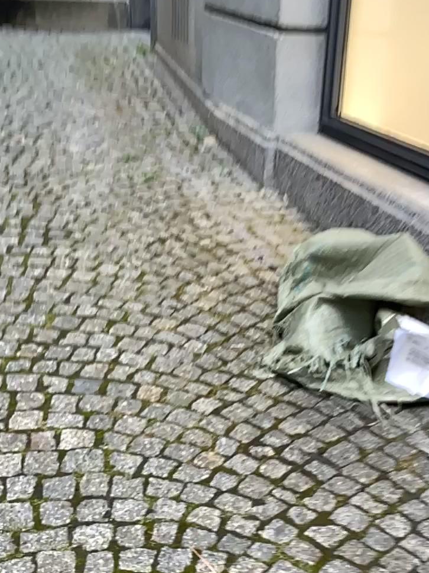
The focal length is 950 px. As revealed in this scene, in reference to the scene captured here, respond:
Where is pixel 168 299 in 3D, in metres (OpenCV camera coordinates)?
(-0.11, 0.03, 2.20)

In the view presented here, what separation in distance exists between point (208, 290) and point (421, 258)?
562 mm

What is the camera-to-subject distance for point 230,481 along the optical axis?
1565 mm

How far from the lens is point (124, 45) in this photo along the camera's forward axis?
4.83m

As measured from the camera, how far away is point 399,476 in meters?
1.59

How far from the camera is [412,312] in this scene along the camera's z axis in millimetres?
1854

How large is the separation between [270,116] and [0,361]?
1.54m

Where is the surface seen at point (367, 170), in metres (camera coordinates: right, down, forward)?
(0.39, -0.29, 2.40)

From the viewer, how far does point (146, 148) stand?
326 centimetres

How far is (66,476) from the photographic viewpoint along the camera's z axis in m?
1.55

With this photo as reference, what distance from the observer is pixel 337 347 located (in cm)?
185

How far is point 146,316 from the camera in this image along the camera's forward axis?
211cm

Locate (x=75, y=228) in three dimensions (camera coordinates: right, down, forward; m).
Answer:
(-0.37, -0.15, 2.58)

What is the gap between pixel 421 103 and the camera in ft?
10.2
